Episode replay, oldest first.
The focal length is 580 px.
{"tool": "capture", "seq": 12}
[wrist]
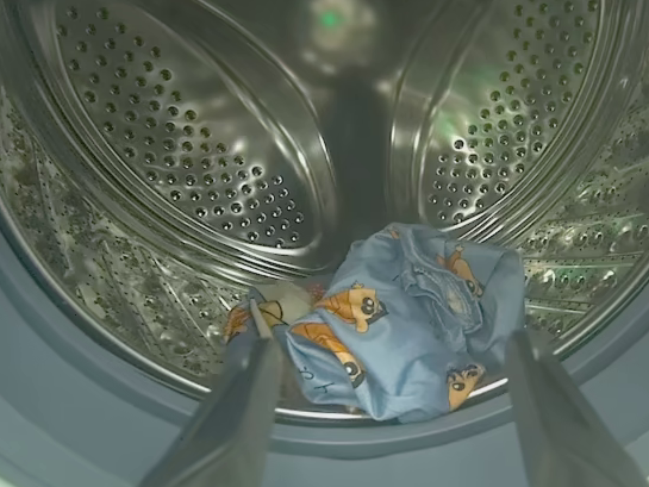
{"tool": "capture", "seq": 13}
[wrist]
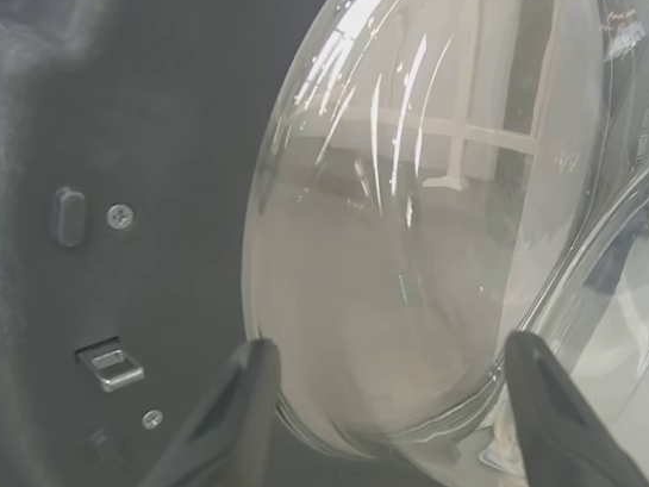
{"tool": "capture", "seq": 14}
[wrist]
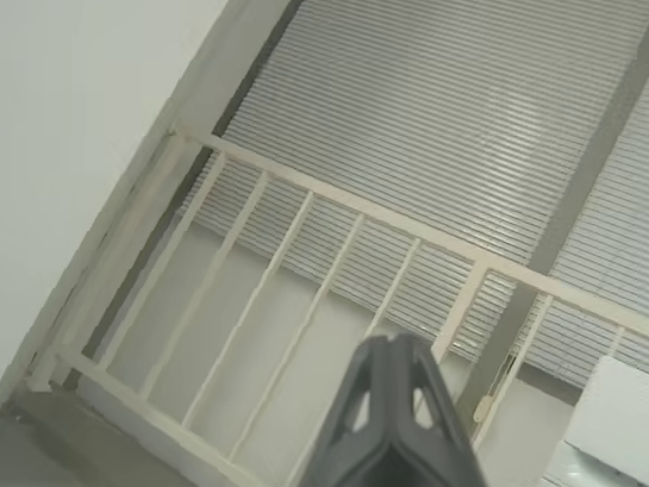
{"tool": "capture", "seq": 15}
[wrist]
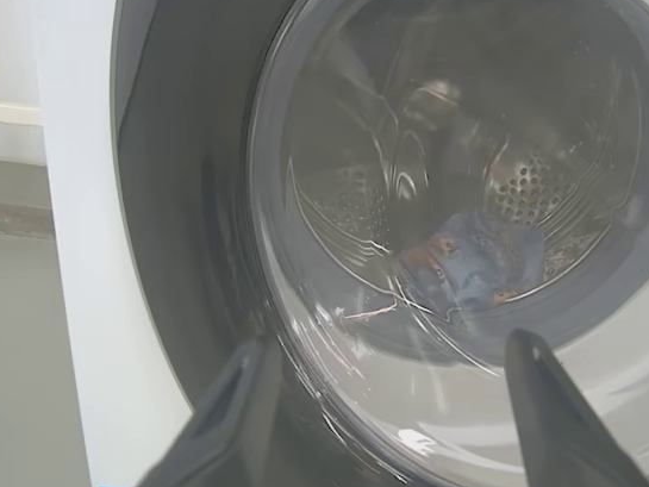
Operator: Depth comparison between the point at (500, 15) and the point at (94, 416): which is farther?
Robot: The point at (94, 416).
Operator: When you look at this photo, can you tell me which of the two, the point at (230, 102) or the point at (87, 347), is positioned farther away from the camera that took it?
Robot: The point at (87, 347).
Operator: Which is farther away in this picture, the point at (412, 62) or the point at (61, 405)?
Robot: The point at (61, 405).
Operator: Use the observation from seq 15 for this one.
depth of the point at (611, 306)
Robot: 0.439 m.
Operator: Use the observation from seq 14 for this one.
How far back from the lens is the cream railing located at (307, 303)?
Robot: 1.686 m.
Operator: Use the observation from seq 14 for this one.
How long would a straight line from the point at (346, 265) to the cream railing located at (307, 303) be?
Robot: 0.155 m.
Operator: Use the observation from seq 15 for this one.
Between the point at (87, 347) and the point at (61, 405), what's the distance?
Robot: 0.419 m.
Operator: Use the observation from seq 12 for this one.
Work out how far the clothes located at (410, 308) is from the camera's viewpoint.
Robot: 0.328 m.
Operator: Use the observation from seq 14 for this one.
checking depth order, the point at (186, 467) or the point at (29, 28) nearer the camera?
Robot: The point at (29, 28).
